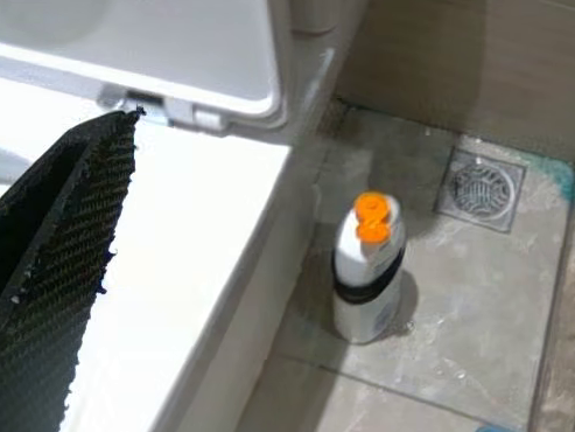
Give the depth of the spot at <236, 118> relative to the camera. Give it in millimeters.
514 mm.
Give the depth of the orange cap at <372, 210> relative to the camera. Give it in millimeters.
664 mm.
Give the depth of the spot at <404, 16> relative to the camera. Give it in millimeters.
833 mm.
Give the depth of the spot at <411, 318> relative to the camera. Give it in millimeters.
888 mm.
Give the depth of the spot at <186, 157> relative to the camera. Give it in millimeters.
529 mm.
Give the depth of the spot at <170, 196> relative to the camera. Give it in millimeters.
518 mm.
